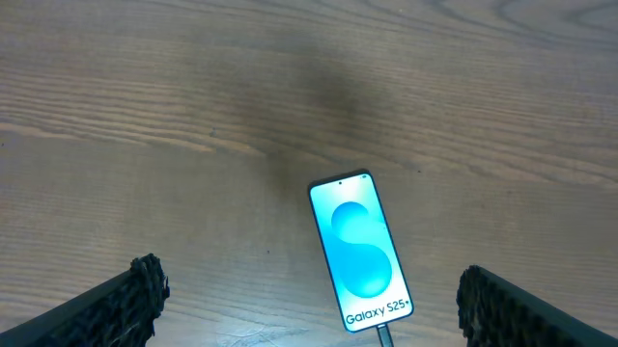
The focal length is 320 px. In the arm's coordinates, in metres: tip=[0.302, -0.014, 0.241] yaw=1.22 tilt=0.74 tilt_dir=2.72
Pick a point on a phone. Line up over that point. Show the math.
Phone: pixel (374, 299)
Spot straight below the gripper: (296, 271)
Gap right in the image ≈ 0.079 m
Gap up in the image ≈ -0.027 m
Image right, in the arm's axes = (cos(yaw), sin(yaw)) = (cos(1.22), sin(1.22)) = (0.344, 0.939)
Image up, in the arm's axes = (-sin(yaw), cos(yaw)) = (-0.939, 0.344)
Move = gap right * image right + gap up * image up = 0.079 * (0.344, 0.939) + (-0.027) * (-0.939, 0.344) = (0.053, 0.065) m
Goal = tip + move = (0.302, -0.014) + (0.053, 0.065) = (0.355, 0.051) m
Length of the move = sqrt(0.053^2 + 0.065^2) = 0.084 m
Lined up to begin with (within 0.02 m)? 0.084 >= 0.02, so no
